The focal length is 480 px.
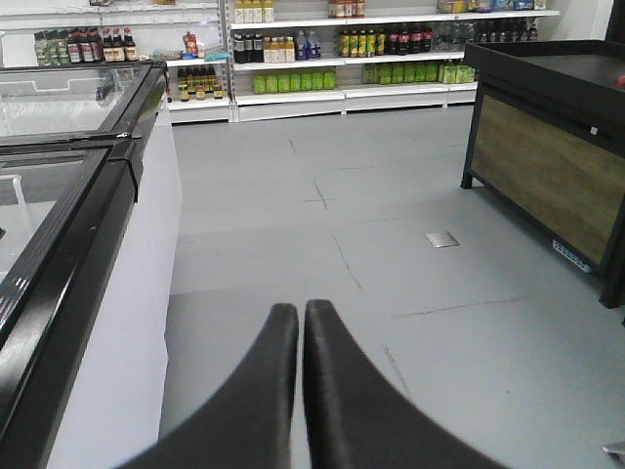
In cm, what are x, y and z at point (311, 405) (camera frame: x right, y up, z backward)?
(0.2, -4.2, -10.5)

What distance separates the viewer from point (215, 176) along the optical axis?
2.894 meters

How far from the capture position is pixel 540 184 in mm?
2024

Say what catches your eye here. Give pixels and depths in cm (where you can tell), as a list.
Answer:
- black-framed glass lid (108, 187)
- grey floor (391, 275): 194.2 cm

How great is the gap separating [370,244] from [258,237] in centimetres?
51.5

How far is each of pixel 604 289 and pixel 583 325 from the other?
187 mm

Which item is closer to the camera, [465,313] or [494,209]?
[465,313]

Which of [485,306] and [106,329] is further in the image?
[485,306]

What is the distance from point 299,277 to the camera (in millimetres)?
1935

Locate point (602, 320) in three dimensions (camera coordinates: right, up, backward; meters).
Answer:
(1.035, -0.370, -1.671)

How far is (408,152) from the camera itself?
3166 millimetres

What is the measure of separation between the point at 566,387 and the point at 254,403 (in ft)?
5.343

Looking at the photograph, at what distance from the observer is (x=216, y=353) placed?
1575 mm

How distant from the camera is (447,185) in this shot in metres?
2.701

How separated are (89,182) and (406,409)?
0.747m

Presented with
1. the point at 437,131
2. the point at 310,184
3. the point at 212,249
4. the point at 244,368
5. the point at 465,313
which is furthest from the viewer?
the point at 437,131

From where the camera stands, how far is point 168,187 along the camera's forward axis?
4.814 feet

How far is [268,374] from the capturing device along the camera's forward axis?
0.083m
